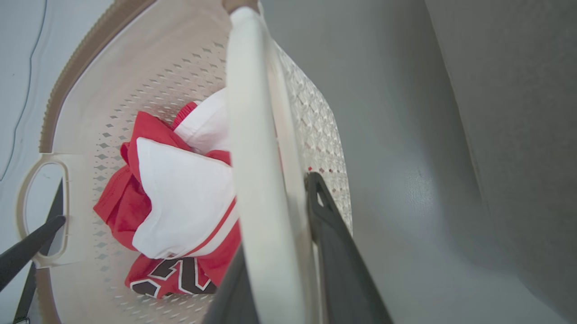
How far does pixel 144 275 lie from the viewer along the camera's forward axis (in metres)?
0.223

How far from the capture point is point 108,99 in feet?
0.674

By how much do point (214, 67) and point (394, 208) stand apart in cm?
19.5

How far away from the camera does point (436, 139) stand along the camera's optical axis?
0.587 ft

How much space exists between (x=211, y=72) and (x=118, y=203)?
0.173 metres

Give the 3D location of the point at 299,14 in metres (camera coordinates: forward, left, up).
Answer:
(0.260, -0.011, 0.173)

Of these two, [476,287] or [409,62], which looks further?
[409,62]

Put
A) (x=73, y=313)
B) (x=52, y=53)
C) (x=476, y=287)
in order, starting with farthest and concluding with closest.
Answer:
(x=52, y=53) → (x=73, y=313) → (x=476, y=287)

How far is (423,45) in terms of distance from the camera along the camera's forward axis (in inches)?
7.58

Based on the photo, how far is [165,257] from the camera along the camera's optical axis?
212 millimetres

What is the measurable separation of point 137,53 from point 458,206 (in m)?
0.275

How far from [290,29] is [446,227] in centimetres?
25.9

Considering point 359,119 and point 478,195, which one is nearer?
point 478,195

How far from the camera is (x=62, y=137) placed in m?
0.204

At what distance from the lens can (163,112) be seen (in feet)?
0.756

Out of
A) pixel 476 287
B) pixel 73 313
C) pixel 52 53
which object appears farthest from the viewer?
pixel 52 53

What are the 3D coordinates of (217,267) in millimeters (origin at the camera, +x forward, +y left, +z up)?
(193, 64, -95)

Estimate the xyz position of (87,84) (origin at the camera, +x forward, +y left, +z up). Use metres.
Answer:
(0.183, 0.175, 0.065)

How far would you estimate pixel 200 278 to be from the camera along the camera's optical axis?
21.5 centimetres

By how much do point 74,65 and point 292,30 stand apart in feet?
0.699

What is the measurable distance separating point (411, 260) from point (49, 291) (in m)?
0.318

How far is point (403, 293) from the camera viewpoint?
17.5 centimetres
